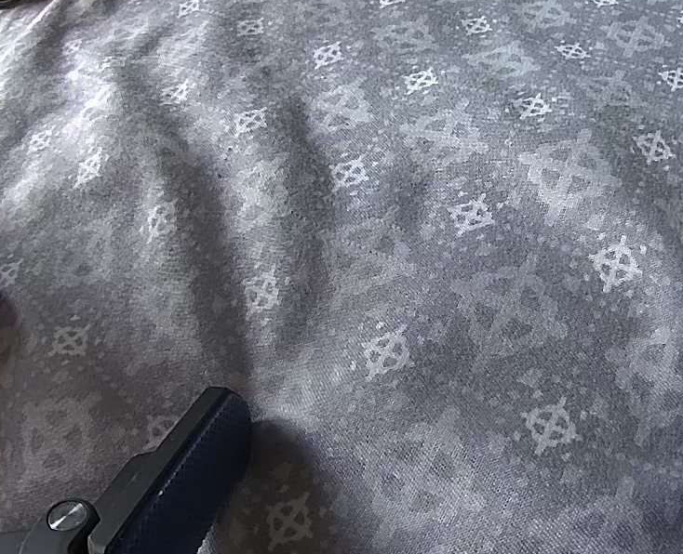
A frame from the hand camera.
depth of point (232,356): 13 centimetres
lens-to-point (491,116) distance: 15 centimetres
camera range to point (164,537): 8 centimetres
